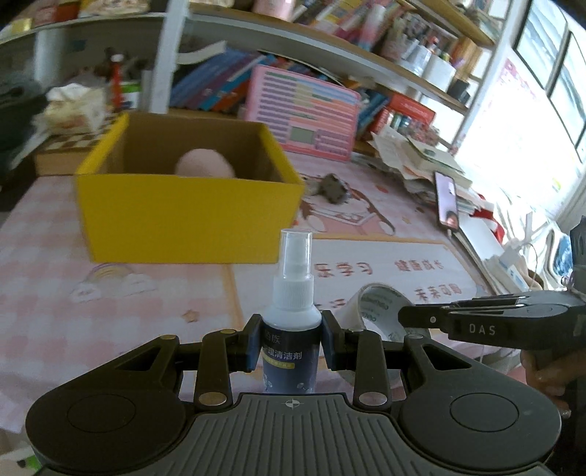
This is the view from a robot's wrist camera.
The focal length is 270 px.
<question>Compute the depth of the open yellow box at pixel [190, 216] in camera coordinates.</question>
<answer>262 millimeters</answer>
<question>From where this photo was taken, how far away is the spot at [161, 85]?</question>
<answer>489 millimeters</answer>
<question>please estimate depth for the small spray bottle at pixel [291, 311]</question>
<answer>123 millimeters</answer>
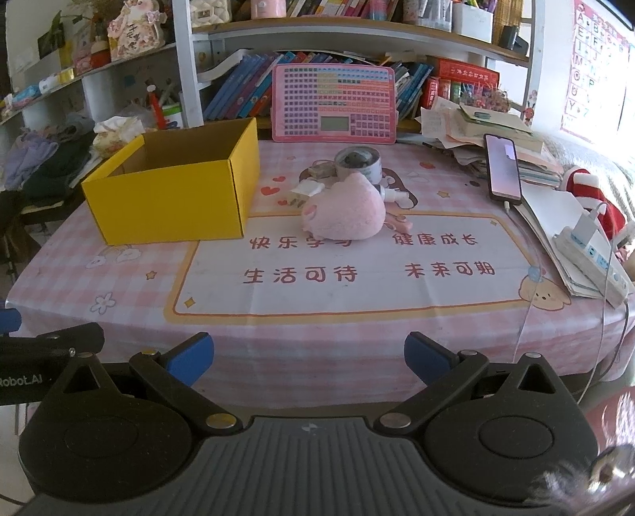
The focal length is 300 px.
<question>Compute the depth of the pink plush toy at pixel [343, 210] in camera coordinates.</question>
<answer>359 millimeters</answer>
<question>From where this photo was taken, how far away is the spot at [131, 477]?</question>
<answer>34 millimeters</answer>
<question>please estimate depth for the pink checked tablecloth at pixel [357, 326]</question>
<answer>297 millimeters</answer>
